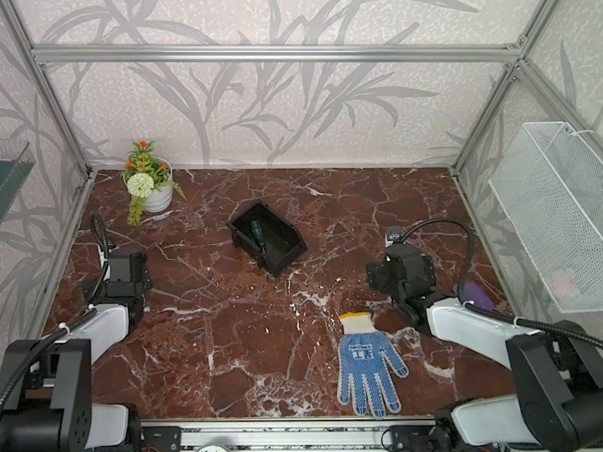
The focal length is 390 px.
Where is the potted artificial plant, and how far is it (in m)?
(147, 177), 0.990 m
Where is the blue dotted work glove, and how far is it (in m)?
(366, 355), 0.863 m
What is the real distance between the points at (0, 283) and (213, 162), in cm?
66.0
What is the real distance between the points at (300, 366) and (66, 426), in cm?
53.9
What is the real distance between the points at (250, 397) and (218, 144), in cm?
71.5
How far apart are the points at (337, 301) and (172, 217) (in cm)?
50.3
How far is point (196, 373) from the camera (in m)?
0.847
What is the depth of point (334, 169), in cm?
123.2
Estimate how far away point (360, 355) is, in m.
0.864
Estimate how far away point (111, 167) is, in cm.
126.1
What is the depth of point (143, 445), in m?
0.751
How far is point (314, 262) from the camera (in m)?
1.019
